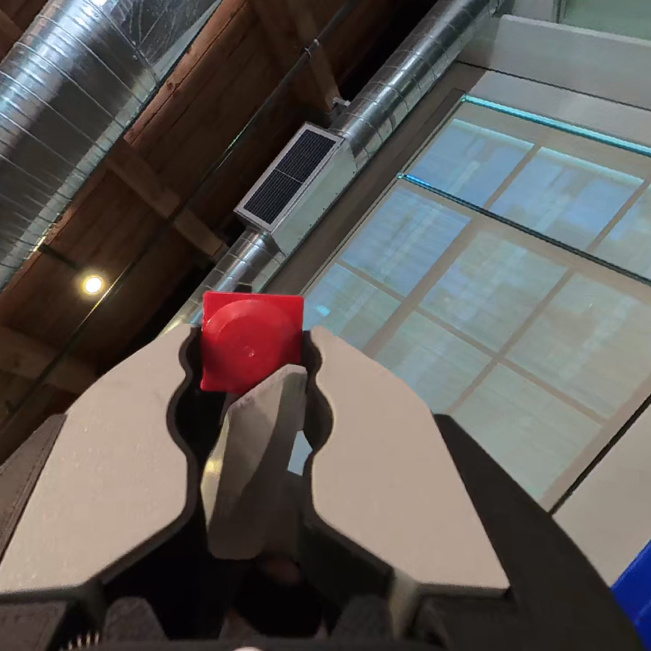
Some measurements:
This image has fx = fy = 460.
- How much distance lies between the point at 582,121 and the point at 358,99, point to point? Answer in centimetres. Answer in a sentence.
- distance from the point at 582,121 to the point at 358,99 is roughly 146.0 centimetres
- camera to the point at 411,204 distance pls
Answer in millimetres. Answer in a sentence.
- The camera sees the point at 411,204 at a depth of 3536 millimetres.
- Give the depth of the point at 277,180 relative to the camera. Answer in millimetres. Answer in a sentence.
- The point at 277,180 has a depth from the camera of 2750 millimetres.
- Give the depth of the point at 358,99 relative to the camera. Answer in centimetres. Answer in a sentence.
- The distance from the camera to the point at 358,99 is 295.0 centimetres.
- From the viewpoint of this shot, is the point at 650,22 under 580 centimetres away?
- Yep
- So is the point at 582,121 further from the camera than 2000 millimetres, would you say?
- Yep
